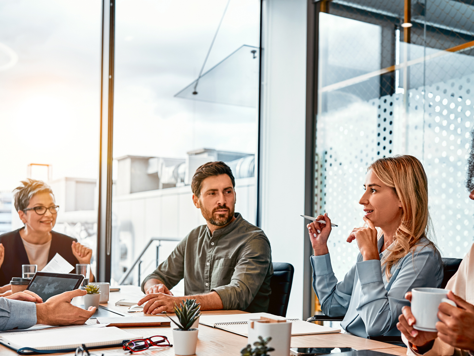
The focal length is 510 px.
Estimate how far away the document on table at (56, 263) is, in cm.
269.5
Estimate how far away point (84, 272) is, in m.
2.508
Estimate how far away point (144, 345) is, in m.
1.347
